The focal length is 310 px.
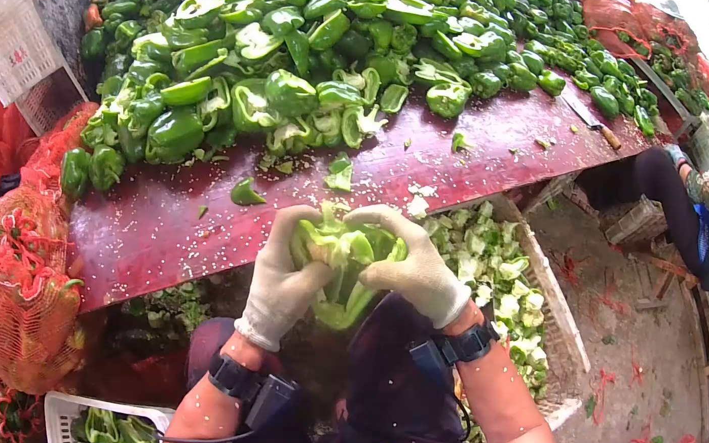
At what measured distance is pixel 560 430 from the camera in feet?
1.989

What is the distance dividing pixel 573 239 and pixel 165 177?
1.249 m

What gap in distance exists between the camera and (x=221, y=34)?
52.5 cm

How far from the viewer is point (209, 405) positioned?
0.252 metres

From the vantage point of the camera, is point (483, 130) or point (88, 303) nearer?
point (88, 303)

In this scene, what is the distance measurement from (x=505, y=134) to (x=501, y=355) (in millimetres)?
526

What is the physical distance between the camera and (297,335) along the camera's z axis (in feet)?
2.490

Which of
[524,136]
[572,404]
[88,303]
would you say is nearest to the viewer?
[88,303]

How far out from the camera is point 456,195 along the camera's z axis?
0.543 metres

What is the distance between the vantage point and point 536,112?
2.358 ft

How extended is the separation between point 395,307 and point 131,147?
0.560m

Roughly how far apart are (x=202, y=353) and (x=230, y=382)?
0.271ft

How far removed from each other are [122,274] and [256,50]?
18.65 inches

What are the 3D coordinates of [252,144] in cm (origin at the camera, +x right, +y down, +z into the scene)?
(-19.6, -15.1, 56.8)

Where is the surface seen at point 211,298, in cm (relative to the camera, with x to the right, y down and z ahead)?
(-37.7, 19.9, 74.6)

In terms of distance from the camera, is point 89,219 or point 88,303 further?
point 89,219

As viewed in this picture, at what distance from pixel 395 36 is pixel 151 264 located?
69.6 cm

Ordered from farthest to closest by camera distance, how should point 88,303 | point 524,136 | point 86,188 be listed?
1. point 524,136
2. point 86,188
3. point 88,303

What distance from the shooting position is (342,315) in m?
0.331

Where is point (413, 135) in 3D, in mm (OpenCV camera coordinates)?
(119, -174, 607)

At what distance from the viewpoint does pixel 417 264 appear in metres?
0.303

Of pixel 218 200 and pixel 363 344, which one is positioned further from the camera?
pixel 218 200

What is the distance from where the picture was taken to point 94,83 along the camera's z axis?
60.3 cm
